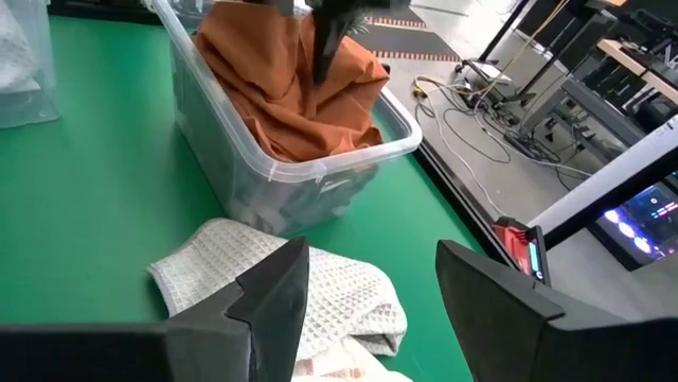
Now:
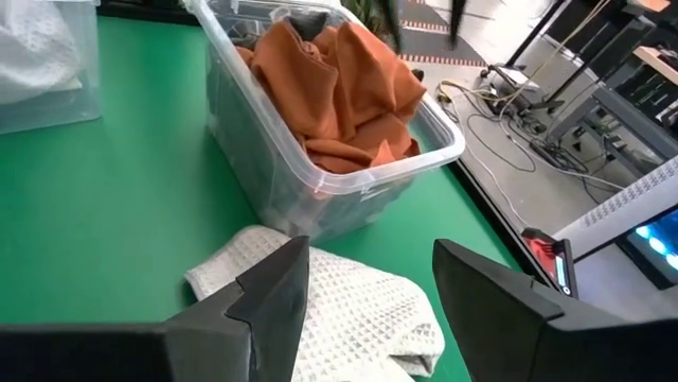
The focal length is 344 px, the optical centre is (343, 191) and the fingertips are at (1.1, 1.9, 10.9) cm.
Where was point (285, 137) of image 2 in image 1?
[237, 125]
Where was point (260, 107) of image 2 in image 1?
[213, 97]
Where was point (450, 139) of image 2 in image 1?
[408, 129]
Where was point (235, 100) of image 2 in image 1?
[197, 95]
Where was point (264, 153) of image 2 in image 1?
[225, 146]
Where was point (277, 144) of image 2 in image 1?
[230, 134]
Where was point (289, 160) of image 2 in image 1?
[242, 149]
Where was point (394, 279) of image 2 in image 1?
[357, 264]
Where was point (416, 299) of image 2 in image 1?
[378, 282]
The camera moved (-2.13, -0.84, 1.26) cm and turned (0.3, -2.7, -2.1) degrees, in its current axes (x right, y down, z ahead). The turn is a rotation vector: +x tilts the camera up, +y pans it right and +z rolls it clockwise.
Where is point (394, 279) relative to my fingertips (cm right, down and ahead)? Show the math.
Same point in image 1: (357, 264)
Lens distortion: small
Corrected for the turn = (357, 264) rotated by (-0.3, 2.7, 2.1) degrees = (371, 267)
Shift in x = 371 - 394 = -23 px
Pixels from centre = 371 - 343 = 28 px
Depth = (focal length * move right - pixels from centre * move ahead) / shift = (344 * (-2.13) - 28 * 1.26) / (-23) = (-732.72 - 35.28) / (-23) = -768 / (-23) = 33.4 cm
Right of the camera = (x - centre x) * depth / focal length = (394 - 343) * 33.4 / 344 = 5.0 cm
Down from the camera = (y - centre y) * depth / focal length = (279 - 191) * 33.4 / 344 = 8.5 cm
Offset = (right, down, depth) - fingertips = (5.0, 8.5, 33.4) - (1.1, 1.9, 10.9) = (3.9, 6.6, 22.5) cm
Between the fingers? no
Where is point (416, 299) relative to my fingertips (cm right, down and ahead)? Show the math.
Same point in image 1: (378, 282)
Lens distortion: small
Corrected for the turn = (378, 282) rotated by (-0.3, 2.7, 2.1) degrees = (391, 286)
Shift in x = 391 - 416 = -25 px
Pixels from centre = 391 - 343 = 48 px
Depth = (focal length * move right - pixels from centre * move ahead) / shift = (344 * (-2.13) - 48 * 1.26) / (-25) = (-732.72 - 60.48) / (-25) = -793.2 / (-25) = 31.7 cm
Right of the camera = (x - centre x) * depth / focal length = (416 - 343) * 31.7 / 344 = 6.7 cm
Down from the camera = (y - centre y) * depth / focal length = (299 - 191) * 31.7 / 344 = 10.0 cm
Offset = (right, down, depth) - fingertips = (6.7, 10.0, 31.7) - (1.1, 1.9, 10.9) = (5.6, 8.1, 20.8) cm
Between the fingers? no
